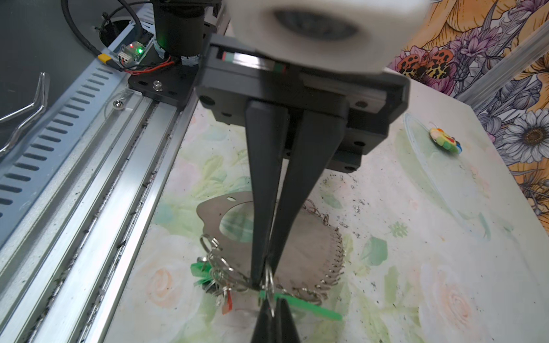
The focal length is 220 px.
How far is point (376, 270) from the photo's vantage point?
0.860 feet

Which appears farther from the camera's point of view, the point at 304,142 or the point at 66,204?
the point at 66,204

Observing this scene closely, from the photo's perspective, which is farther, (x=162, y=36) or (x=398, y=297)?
(x=162, y=36)

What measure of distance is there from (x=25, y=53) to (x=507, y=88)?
100.8 centimetres

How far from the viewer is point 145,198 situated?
225 millimetres

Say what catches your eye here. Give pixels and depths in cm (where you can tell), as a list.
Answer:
- grooved aluminium rail (102,216): 20.1 cm
- keyring (306,246)

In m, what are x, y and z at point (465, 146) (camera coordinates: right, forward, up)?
(0.446, 0.520, 0.053)

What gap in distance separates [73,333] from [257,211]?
0.575 feet

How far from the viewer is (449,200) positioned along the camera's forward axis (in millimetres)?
388

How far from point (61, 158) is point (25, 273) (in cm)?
10.0

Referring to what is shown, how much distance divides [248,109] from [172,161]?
18.6 centimetres

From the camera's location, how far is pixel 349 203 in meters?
0.306

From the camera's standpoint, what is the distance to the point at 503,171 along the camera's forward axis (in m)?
0.524

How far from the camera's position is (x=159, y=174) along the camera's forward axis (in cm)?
23.9

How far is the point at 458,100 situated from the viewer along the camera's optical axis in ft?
2.147

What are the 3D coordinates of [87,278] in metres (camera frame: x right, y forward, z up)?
(-0.151, 0.173, -0.081)

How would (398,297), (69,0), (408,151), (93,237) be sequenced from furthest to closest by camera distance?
1. (408,151)
2. (69,0)
3. (398,297)
4. (93,237)

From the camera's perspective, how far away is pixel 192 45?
0.993 ft
